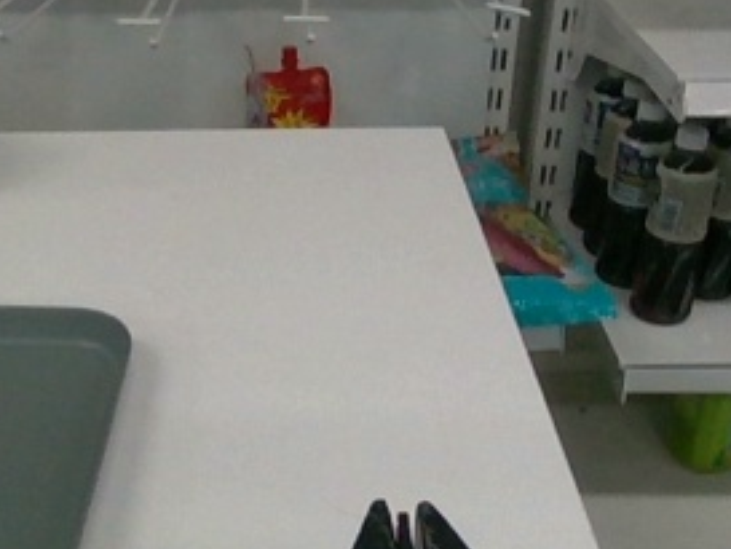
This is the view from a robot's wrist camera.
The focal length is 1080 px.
When you look at this picture and think about how far things are from the camera, which would you say is nearer, the spot at pixel <95, 526> or the spot at pixel <729, 145>?
(A) the spot at pixel <729, 145>
(B) the spot at pixel <95, 526>
B

Depth of the spot at pixel <585, 298> from the viewer?
(A) 55.2 centimetres
(B) 102.2 centimetres
B

Check whether the distance from the camera to the spot at pixel <485, 432> exceeds 100 centimetres.
(A) No
(B) Yes
A

